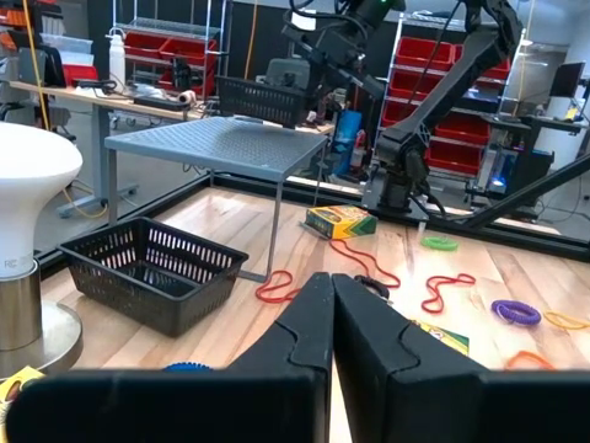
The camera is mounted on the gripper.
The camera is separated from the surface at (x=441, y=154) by 387.4 centimetres.
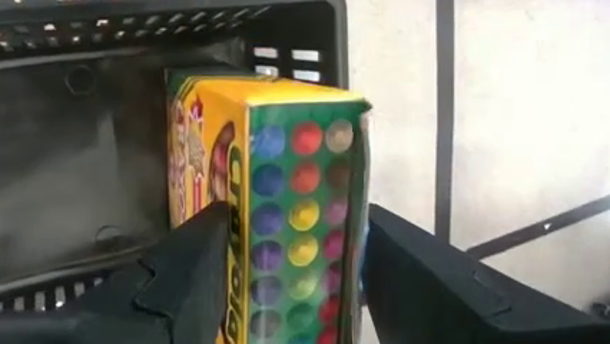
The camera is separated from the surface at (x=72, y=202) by 16.5 centimetres.
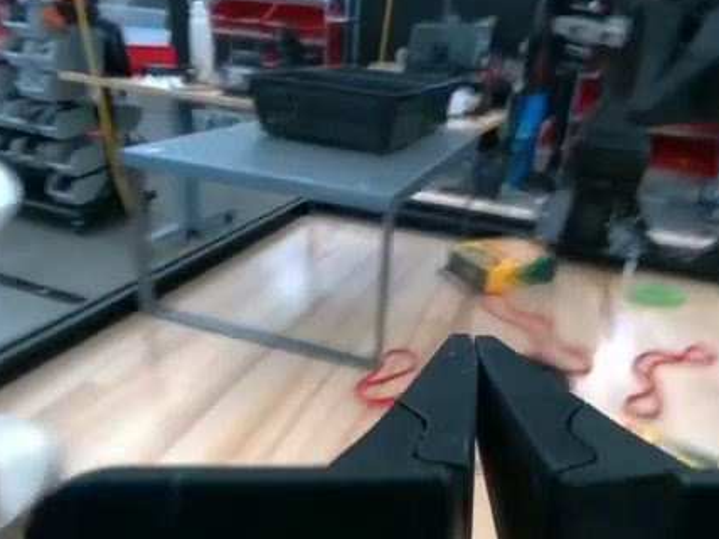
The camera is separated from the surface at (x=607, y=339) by 46.8 centimetres.
